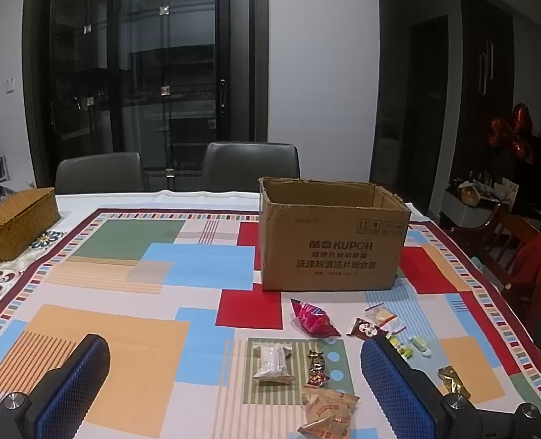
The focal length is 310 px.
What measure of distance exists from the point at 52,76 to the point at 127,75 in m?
0.609

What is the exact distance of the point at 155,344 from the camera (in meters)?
0.364

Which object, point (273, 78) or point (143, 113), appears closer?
point (273, 78)

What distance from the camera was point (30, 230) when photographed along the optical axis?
0.589 meters

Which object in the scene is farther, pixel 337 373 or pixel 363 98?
pixel 363 98

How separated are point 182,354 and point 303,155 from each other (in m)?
1.430

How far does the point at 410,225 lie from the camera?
79.0 centimetres

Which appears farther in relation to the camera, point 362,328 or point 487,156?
point 487,156

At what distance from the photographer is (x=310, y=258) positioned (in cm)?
46.7

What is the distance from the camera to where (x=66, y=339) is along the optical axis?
343mm

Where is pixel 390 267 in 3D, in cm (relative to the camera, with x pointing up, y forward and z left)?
(-7.7, 48.4, -20.5)

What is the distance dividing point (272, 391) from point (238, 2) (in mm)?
1794

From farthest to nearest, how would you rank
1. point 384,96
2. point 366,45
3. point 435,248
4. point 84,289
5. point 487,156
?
point 384,96
point 487,156
point 366,45
point 435,248
point 84,289

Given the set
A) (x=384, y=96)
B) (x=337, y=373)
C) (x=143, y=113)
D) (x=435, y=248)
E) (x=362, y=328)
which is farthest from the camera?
(x=384, y=96)

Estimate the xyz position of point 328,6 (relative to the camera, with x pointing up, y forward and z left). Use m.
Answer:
(1.137, 1.312, -0.338)

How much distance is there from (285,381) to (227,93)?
5.171 feet

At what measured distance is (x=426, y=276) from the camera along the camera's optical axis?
55.7cm

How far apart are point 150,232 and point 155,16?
1477 millimetres

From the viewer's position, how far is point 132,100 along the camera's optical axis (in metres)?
1.611

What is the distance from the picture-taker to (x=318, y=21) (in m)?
1.350

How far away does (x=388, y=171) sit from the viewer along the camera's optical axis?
12.081 ft

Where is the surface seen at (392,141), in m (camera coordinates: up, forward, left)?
(0.994, 3.544, -1.545)

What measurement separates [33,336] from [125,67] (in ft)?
5.579
